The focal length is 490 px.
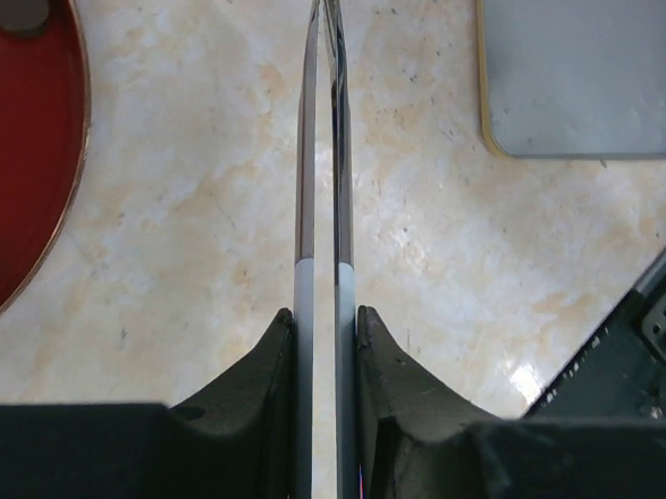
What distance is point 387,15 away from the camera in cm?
29.8

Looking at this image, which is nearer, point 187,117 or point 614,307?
point 187,117

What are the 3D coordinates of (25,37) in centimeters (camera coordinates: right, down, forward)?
(-15.0, -10.3, 23.6)

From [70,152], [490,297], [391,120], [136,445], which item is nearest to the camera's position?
[136,445]

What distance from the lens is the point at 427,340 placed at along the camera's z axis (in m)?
0.317

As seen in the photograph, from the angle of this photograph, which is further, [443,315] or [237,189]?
[443,315]

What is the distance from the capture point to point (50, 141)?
0.809 feet

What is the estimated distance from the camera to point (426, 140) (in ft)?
1.015

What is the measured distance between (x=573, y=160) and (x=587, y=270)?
7.9 cm

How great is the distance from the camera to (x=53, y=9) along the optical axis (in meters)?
0.233

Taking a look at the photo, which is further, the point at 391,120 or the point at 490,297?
the point at 490,297

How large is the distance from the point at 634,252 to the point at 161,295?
0.332m

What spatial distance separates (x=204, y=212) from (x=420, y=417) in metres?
0.224

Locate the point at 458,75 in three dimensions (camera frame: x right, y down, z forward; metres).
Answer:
(0.080, -0.111, 0.314)

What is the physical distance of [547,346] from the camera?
0.344 m

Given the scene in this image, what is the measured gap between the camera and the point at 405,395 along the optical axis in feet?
0.271

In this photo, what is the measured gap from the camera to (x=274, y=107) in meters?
0.281

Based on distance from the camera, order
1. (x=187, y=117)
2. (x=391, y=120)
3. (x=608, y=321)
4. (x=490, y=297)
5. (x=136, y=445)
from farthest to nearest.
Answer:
(x=608, y=321) > (x=490, y=297) > (x=391, y=120) > (x=187, y=117) > (x=136, y=445)

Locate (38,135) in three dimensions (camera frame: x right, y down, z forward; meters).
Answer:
(-0.149, -0.058, 0.245)

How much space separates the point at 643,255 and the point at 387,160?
0.707 ft

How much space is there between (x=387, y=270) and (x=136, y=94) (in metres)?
0.175

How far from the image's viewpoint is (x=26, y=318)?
0.823ft

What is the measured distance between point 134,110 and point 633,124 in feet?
1.106
